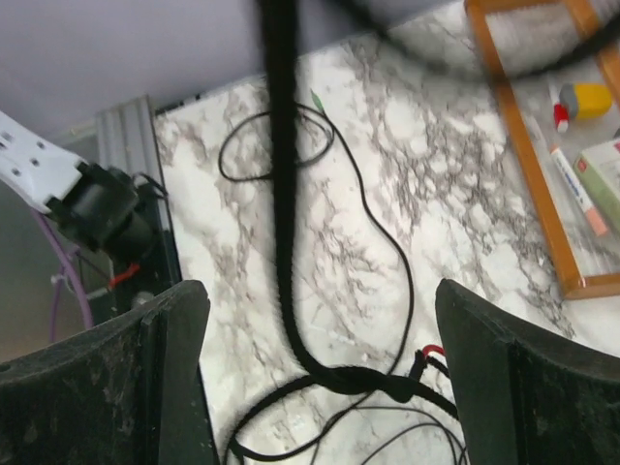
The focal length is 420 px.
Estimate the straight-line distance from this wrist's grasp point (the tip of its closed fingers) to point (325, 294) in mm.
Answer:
345

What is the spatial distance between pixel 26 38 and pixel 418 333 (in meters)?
0.65

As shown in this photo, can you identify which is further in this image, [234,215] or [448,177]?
[234,215]

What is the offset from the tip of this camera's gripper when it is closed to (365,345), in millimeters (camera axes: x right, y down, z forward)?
(57, 102, 303)

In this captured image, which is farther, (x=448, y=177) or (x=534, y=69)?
(x=534, y=69)

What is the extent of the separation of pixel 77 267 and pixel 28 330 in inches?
3.79

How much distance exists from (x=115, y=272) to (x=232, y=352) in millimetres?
198

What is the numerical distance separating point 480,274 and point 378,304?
0.394ft

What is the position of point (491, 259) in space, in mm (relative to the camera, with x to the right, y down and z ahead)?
(207, 30, 465)

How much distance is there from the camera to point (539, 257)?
455 mm

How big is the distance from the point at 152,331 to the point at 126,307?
1.549ft

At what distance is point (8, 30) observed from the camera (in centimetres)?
58.6

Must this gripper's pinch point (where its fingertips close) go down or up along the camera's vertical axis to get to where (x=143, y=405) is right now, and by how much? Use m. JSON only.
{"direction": "down", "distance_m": 0.022}

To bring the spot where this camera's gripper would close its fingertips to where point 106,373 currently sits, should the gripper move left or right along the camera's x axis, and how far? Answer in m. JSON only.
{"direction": "left", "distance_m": 0.044}

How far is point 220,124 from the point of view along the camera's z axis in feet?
2.17

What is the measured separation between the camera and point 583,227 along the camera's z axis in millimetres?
451

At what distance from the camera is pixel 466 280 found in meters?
0.46

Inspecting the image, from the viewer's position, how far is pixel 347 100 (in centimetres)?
63.0

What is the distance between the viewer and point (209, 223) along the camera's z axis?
1.885ft

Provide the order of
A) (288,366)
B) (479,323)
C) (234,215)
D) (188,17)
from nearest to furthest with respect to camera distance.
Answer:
(479,323) → (288,366) → (234,215) → (188,17)

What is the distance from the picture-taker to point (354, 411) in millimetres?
422

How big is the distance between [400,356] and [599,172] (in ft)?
0.95

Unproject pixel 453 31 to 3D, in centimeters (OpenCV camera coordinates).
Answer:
(22.9, -32.0, 65.5)

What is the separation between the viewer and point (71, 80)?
2.188ft

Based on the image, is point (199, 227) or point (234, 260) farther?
point (199, 227)

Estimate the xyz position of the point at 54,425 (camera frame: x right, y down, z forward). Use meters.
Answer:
(-0.042, 0.032, 0.071)

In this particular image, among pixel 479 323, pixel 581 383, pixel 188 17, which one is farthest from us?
pixel 188 17
